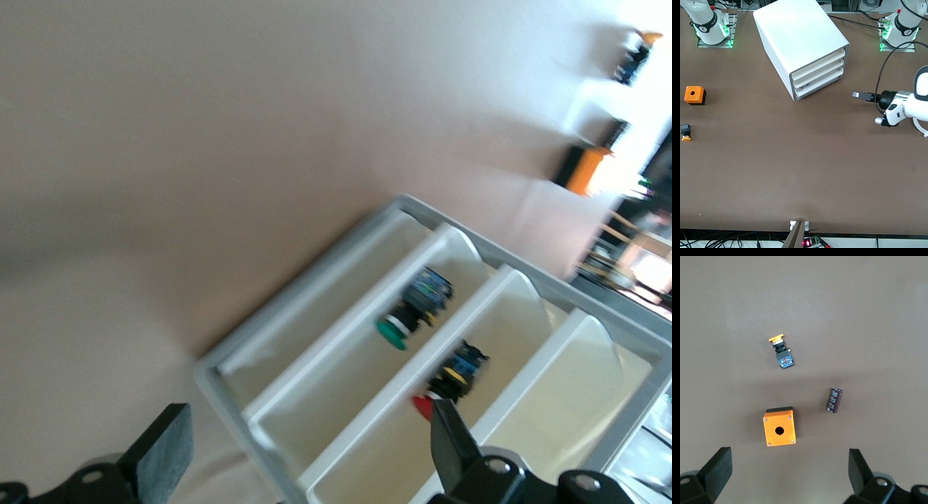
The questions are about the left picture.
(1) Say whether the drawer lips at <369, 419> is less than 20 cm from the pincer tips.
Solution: yes
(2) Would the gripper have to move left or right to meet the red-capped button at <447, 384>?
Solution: right
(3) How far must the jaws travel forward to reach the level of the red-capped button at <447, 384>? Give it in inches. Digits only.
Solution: 8.5
